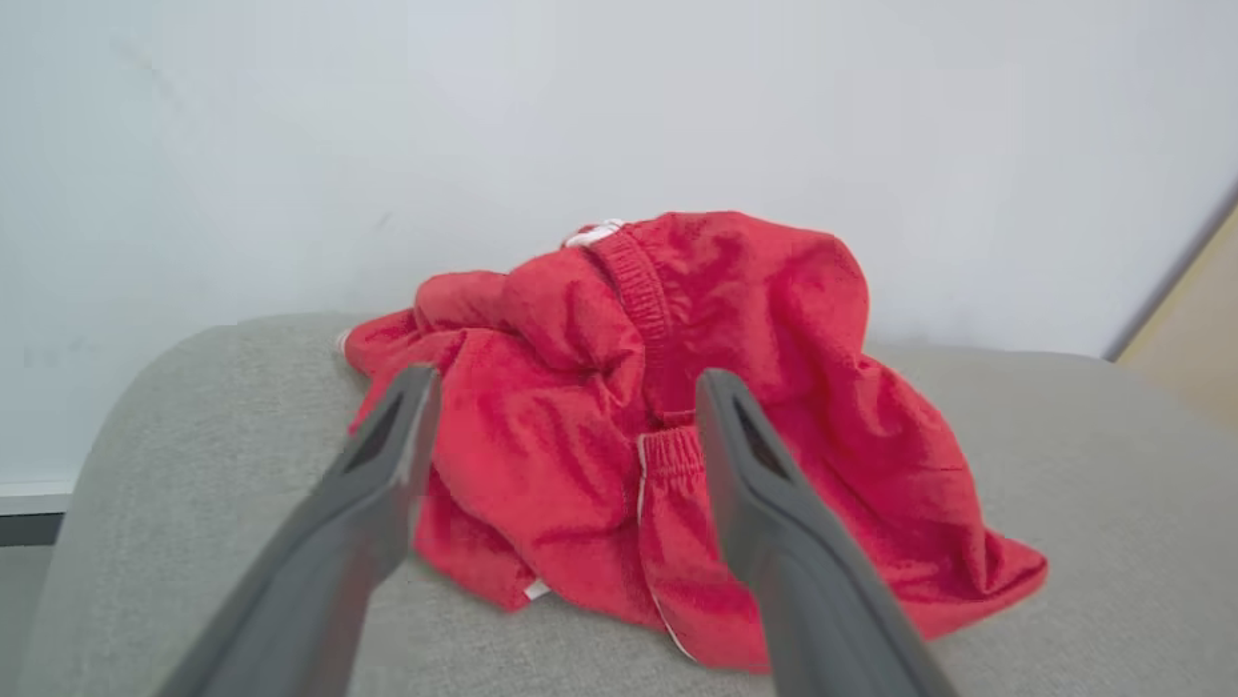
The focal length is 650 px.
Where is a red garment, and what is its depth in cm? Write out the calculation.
Location: (569, 344)
Opposite edges: (630, 224), (751, 670)
Size in pixels = sqrt((751 - 630)^2 + (670 - 224)^2) = 462 px
Real size ≈ 17.3 cm
Distance from the camera = focal length * real size / size in pixels = 650 * 17.3 / 462 = 24.3 cm
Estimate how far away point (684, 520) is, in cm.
22.6
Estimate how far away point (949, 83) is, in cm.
62.1
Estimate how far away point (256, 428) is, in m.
0.301
